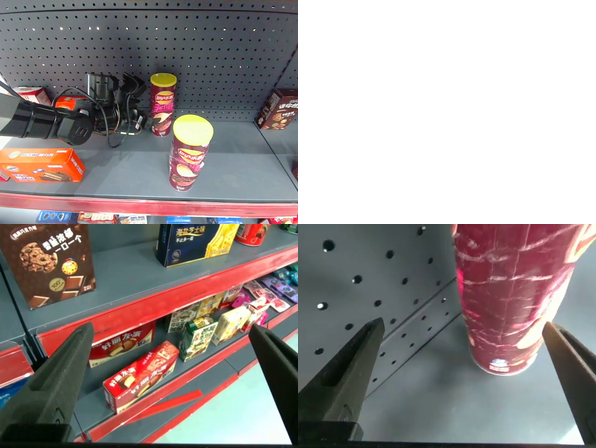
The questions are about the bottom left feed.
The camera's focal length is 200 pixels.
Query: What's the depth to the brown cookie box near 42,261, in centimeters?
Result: 24.0 cm
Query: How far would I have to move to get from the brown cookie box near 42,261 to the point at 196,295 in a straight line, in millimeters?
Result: 264 mm
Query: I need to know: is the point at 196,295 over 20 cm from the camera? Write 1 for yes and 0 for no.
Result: 1
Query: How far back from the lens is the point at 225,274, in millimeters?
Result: 397 mm
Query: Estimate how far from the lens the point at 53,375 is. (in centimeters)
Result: 8.5 cm
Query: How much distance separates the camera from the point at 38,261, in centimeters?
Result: 23.8 cm
